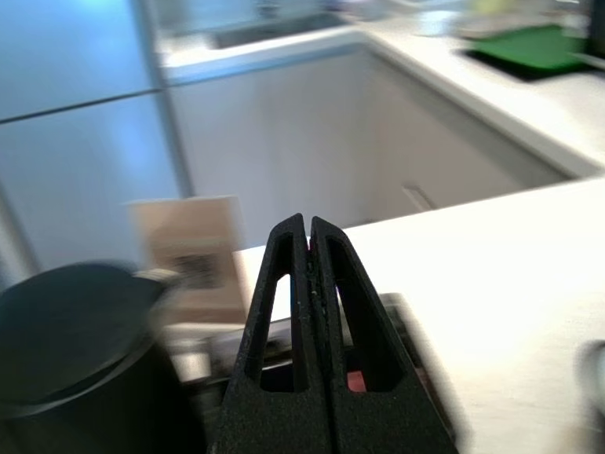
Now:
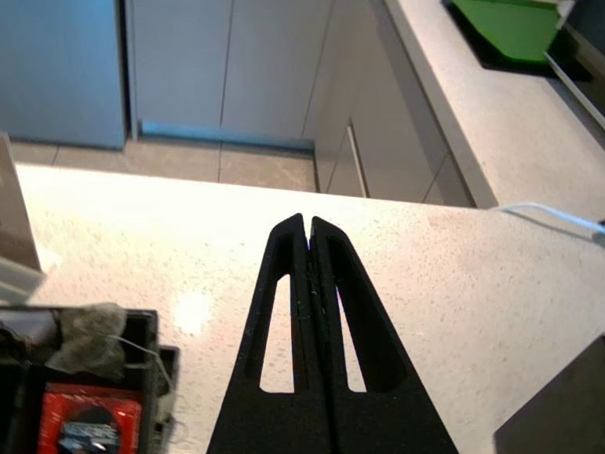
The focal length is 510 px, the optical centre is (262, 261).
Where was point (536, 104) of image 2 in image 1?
[591, 92]
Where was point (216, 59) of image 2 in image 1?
[266, 177]
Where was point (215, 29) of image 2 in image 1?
[259, 153]
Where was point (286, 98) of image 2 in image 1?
[336, 191]
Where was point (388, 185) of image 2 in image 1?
hidden
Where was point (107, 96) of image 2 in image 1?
hidden
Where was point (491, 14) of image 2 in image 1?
[510, 45]
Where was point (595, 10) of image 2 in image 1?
out of view
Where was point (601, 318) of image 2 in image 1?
out of view
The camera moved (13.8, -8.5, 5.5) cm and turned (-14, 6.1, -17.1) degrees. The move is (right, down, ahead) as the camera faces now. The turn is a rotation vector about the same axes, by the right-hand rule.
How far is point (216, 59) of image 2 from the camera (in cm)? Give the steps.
Same point in image 1: (266, 177)
Lens distortion: small
Corrected for the turn = (266, 177) rotated by (14, -6.1, 17.1) degrees = (256, 39)
Shift in x = 256 - 216 = 40 px
Pixels from centre = 256 - 262 = -6 px
Depth = (focal length * move right - pixels from centre * move ahead) / shift = (510 * 13.8 - (-6) * 5.5) / 40 = (7038 - (-33)) / 40 = 7071 / 40 = 176.8 cm
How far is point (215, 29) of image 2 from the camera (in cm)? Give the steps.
Same point in image 1: (259, 153)
Lens distortion: small
Corrected for the turn = (259, 153) rotated by (14, -6.1, 17.1) degrees = (257, 10)
Shift in x = 257 - 215 = 42 px
Pixels from centre = 257 - 262 = -5 px
Depth = (focal length * move right - pixels from centre * move ahead) / shift = (510 * 13.8 - (-5) * 5.5) / 42 = (7038 - (-27.5)) / 42 = 7065.5 / 42 = 168.2 cm
